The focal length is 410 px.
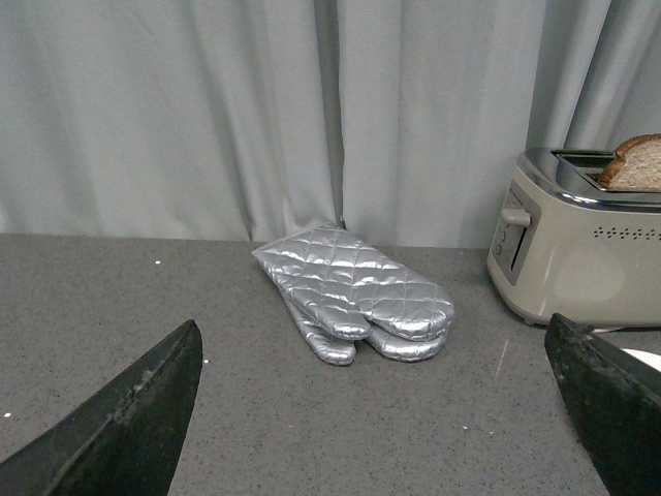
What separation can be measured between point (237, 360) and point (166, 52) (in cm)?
40.4

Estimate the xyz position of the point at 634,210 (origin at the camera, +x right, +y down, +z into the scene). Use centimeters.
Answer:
(31.2, -4.5, 41.8)

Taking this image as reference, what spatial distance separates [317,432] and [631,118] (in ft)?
2.032

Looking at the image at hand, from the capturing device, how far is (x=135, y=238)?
695mm

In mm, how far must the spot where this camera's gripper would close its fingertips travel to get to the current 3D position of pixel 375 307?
402

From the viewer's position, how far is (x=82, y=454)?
0.060 m

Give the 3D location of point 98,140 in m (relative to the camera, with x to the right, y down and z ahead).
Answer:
(-0.342, -0.169, 0.604)

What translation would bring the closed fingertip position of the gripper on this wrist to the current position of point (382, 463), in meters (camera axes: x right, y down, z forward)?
(0.037, 0.170, 0.267)

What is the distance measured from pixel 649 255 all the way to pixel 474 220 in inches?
9.68

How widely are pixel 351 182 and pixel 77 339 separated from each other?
1.357 feet

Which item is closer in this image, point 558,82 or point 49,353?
point 49,353

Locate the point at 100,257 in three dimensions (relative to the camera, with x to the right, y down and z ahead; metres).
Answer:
(-0.358, 0.006, 0.640)

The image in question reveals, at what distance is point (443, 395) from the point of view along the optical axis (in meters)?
0.436

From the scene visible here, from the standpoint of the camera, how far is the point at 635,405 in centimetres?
7.3

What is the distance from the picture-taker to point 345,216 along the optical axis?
25.81 inches

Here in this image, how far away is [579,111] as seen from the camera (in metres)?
0.580

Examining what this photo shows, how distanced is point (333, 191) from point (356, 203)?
0.042 m

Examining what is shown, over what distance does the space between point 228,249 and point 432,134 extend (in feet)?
1.184

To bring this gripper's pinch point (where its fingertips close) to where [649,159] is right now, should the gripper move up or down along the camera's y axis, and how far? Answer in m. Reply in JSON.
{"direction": "up", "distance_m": 0.121}

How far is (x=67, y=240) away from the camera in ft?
2.239

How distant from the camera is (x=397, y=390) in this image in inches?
17.33

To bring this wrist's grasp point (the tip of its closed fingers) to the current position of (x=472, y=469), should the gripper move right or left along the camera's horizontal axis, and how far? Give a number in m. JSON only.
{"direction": "right", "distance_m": 0.117}

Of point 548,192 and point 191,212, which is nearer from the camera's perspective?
point 548,192

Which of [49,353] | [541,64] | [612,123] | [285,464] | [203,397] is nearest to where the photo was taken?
[285,464]

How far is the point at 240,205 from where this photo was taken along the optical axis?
2.177 ft

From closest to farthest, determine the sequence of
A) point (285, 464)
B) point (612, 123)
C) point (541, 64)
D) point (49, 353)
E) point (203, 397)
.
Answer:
1. point (285, 464)
2. point (203, 397)
3. point (49, 353)
4. point (541, 64)
5. point (612, 123)

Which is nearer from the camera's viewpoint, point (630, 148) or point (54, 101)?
point (630, 148)
